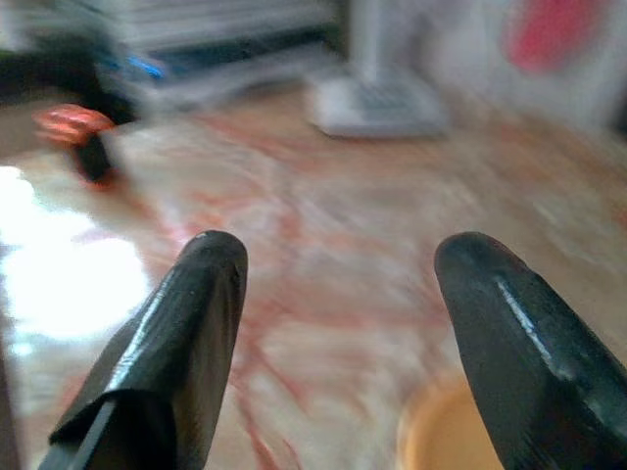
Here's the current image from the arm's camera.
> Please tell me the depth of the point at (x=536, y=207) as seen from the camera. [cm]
50.5cm
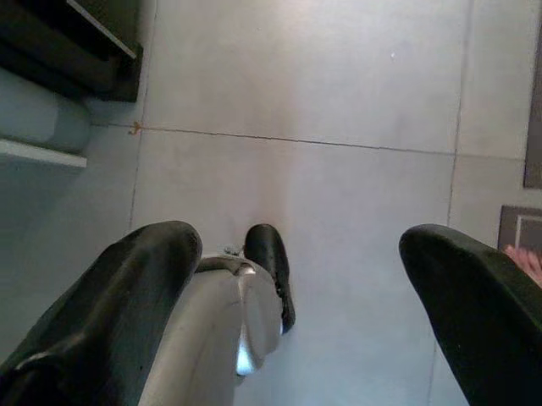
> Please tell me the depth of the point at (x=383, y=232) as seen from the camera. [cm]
61.1cm
